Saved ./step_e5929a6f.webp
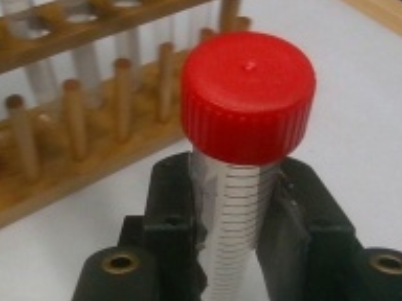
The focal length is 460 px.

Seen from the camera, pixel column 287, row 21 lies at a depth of 0.430 meters.
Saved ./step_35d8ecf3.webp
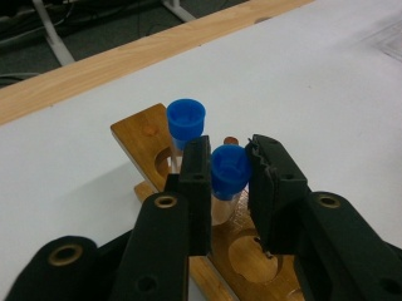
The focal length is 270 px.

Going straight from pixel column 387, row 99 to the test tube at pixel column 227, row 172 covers 0.296 meters.
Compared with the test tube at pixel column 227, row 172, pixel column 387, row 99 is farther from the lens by 0.208 meters.
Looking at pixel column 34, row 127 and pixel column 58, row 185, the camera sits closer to pixel column 58, row 185.
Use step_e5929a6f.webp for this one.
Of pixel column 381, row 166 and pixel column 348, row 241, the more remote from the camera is pixel column 381, row 166.
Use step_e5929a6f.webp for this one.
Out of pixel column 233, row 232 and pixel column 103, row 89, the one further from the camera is pixel column 103, row 89.
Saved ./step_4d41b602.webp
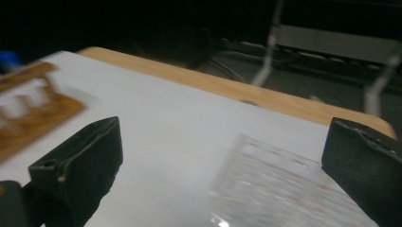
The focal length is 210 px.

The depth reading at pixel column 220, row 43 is 2.079 meters.
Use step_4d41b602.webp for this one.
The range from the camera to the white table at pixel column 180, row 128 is 0.347 meters.
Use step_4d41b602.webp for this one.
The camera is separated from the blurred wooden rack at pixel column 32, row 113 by 0.318 meters.
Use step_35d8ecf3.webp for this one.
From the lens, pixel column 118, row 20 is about 1.678 meters away.
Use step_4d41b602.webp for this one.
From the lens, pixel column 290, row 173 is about 0.275 meters away.
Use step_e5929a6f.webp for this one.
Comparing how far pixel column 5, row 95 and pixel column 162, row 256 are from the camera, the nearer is pixel column 162, row 256.
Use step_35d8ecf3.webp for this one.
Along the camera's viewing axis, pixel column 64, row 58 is 1.390 meters out.
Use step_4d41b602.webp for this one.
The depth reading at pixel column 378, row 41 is 1.278 meters.
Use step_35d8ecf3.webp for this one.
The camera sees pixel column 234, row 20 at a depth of 0.454 meters.
